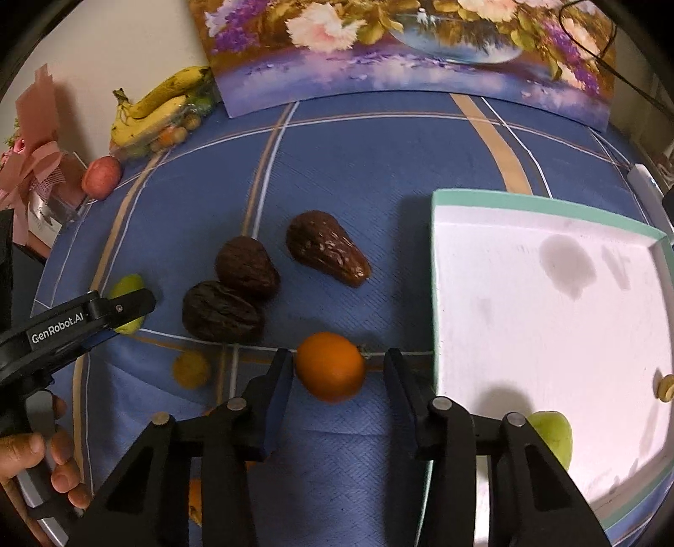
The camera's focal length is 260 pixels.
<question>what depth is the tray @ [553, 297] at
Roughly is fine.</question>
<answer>0.12 m</answer>
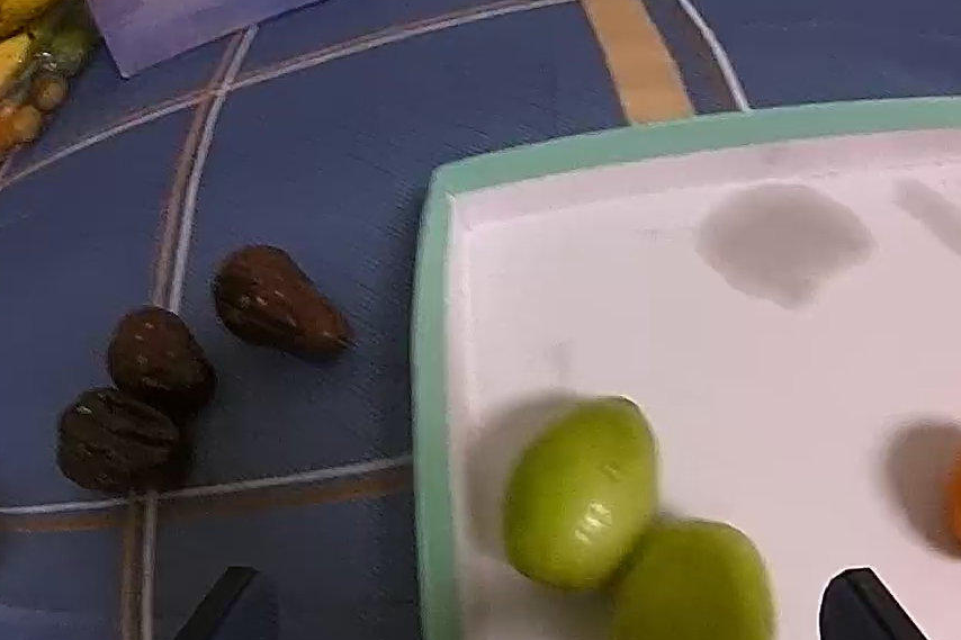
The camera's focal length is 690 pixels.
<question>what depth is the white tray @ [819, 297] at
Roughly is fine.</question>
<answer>0.21 m</answer>
